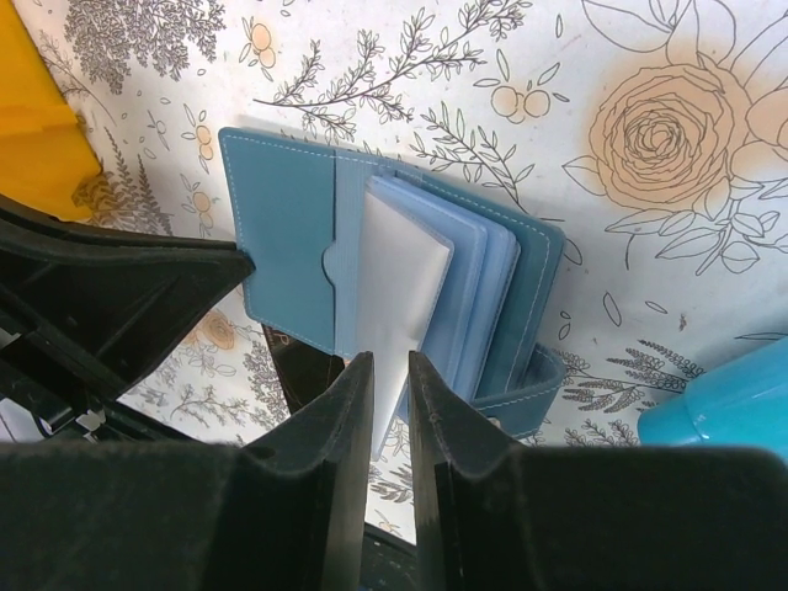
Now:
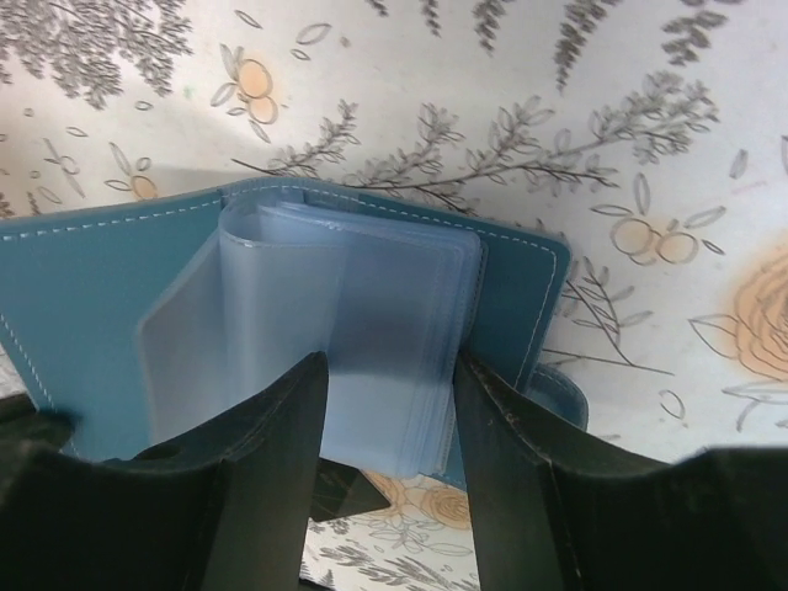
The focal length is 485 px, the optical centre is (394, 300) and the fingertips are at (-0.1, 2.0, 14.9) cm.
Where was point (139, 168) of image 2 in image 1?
[200, 119]
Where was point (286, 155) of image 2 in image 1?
[283, 89]
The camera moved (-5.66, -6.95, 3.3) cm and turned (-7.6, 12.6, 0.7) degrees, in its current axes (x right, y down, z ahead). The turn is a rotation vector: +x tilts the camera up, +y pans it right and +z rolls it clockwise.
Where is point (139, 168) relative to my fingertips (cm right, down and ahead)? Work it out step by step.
Same point in image 1: (200, 119)
Lens distortion: small
With the camera's turn undone = (200, 119) rotated by (7.6, -12.6, -0.7) degrees = (39, 15)
Shift in y = 15 − 168 = -153 px
Pixels from centre = 15 − 300 = -285 px
Depth = (focal length × move down − pixels from centre × move ahead) ÷ shift = (485 × (-6.95) − (-285) × 3.3) ÷ (-153) = (-3370.75 − (-940.5)) ÷ (-153) = -2430.25 ÷ (-153) = 15.9 cm
Right of the camera ≈ -8.5 cm
Down from the camera ≈ -4.4 cm
From the fingertips = (right, down, depth) − fingertips = (-8.5, -4.4, 15.9) − (-0.1, 2.0, 14.9) = (-8.4, -6.4, 1.0) cm
Would closing now pinch that exact spot? no
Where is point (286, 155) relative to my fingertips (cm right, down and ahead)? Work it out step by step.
Same point in image 1: (283, 89)
Lens distortion: small
With the camera's turn undone = (283, 89) rotated by (7.6, -12.6, -0.7) degrees = (146, -13)
Shift in y = -13 − 155 = -168 px
Pixels from centre = -13 − 300 = -313 px
Depth = (focal length × move down − pixels from centre × move ahead) ÷ shift = (485 × (-6.95) − (-313) × 3.3) ÷ (-168) = (-3370.75 − (-1032.9)) ÷ (-168) = -2337.85 ÷ (-168) = 13.9 cm
Right of the camera = (x − centre x) × depth ÷ focal length = (286 − 394) × 13.9 ÷ 485 = -3.1 cm
Down from the camera = (y − centre y) × depth ÷ focal length = (155 − 300) × 13.9 ÷ 485 = -4.2 cm
From the fingertips = (right, down, depth) − fingertips = (-3.1, -4.2, 13.9) − (-0.1, 2.0, 14.9) = (-3.0, -6.2, -1.0) cm
Would closing now pinch that exact spot? no
